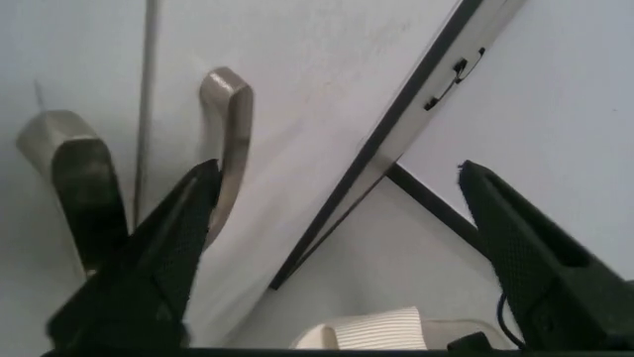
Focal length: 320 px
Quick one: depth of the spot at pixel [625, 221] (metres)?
0.951 metres
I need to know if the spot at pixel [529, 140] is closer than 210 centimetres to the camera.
yes
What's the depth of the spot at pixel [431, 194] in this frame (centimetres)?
124.5 centimetres
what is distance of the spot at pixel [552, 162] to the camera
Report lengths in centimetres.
111.3 centimetres
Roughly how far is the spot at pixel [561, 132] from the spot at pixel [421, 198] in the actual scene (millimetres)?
510 millimetres
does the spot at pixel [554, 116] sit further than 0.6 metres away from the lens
yes
